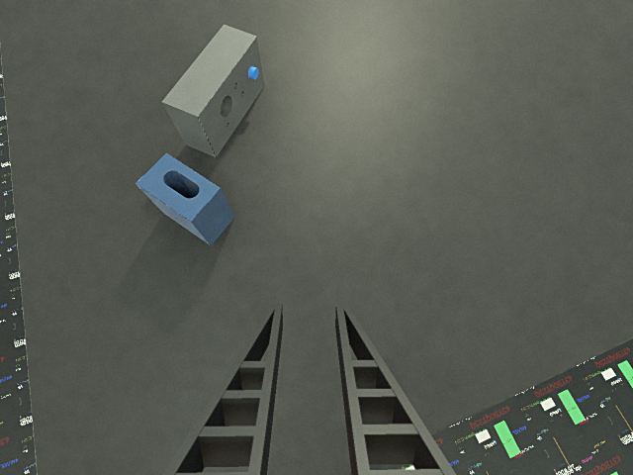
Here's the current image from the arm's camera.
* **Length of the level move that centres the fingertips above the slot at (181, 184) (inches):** 6.9
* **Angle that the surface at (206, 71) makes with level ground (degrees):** 0
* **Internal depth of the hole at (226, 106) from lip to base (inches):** 0.4
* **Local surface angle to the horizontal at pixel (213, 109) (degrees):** 90
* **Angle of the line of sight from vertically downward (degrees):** 21
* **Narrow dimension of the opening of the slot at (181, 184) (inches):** 0.6
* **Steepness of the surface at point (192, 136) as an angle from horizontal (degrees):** 90
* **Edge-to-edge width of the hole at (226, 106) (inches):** 0.9
